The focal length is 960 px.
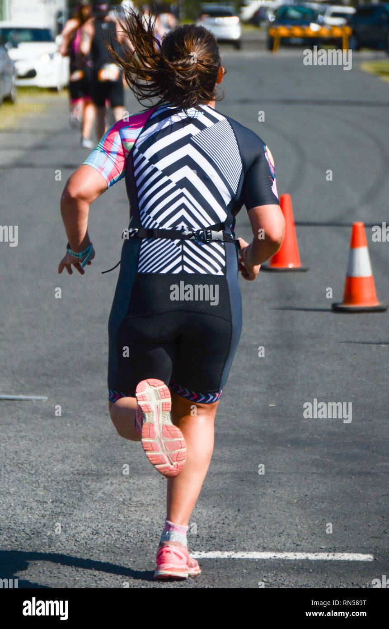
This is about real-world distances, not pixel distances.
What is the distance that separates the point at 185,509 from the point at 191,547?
339 mm

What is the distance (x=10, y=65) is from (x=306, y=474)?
17560mm

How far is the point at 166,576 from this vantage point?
11.0 ft

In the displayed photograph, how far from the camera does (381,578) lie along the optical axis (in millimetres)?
3428

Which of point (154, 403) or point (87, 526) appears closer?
point (154, 403)

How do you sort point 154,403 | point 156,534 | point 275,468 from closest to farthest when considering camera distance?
point 154,403 < point 156,534 < point 275,468

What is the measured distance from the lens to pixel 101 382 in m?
5.68

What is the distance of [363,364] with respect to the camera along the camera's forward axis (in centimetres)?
614

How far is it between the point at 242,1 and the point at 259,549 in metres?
78.0

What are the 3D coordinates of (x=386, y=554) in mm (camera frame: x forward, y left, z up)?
(3627, -721, -903)

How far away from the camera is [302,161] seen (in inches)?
575

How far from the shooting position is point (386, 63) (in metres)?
35.2

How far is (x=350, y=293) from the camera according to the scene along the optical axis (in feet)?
23.9

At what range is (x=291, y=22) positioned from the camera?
4300cm

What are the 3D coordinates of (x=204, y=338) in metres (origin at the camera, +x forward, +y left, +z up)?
(3.24, -0.03, -0.08)

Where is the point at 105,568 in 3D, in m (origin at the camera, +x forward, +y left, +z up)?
(3.51, 0.32, -0.92)

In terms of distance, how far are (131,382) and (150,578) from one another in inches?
28.5

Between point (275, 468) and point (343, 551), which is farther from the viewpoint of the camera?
point (275, 468)

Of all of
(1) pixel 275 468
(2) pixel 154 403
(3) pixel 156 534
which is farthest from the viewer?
(1) pixel 275 468

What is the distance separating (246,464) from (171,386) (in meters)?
1.30

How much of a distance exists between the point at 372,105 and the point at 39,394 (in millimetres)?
18010

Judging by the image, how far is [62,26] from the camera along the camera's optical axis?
110 feet

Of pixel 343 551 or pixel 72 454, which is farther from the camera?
pixel 72 454
